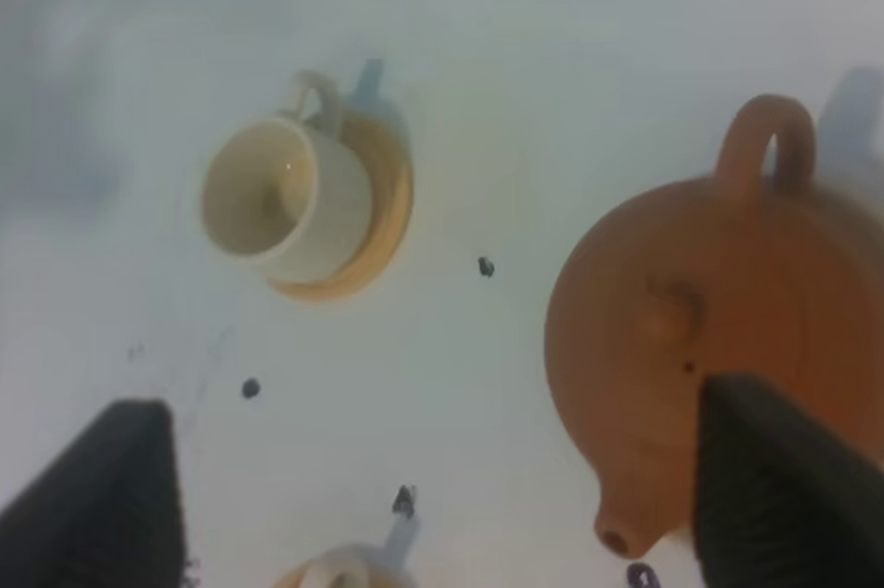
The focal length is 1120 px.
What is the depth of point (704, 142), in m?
0.34
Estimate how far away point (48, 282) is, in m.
0.48
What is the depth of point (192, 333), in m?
0.43
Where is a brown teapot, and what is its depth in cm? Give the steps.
Position in the image: (717, 274)
Opposite edges: (551, 388), (866, 257)
Size in pixels = sqrt((866 - 551)^2 + (388 - 257)^2) = 341 px
Real size ≈ 8.3 cm
Depth = focal length * real size / size in pixels = 1120 * 8.3 / 341 = 27.3 cm
